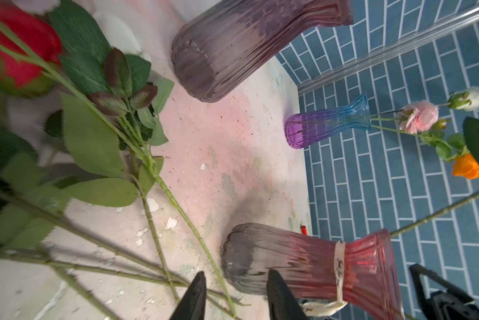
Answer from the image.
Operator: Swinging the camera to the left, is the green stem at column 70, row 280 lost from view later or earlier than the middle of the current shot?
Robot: later
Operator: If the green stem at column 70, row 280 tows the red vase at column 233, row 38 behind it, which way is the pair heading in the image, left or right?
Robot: left
